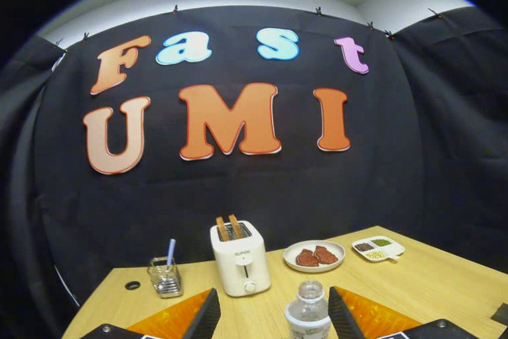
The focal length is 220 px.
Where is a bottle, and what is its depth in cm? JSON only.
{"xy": [308, 320], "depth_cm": 20.1}
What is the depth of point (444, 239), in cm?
100.9
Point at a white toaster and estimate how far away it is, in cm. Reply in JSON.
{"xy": [240, 253], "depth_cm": 46.1}
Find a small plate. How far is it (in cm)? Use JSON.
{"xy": [296, 248], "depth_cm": 72.6}
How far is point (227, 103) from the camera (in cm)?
68.0
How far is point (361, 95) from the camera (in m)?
0.86
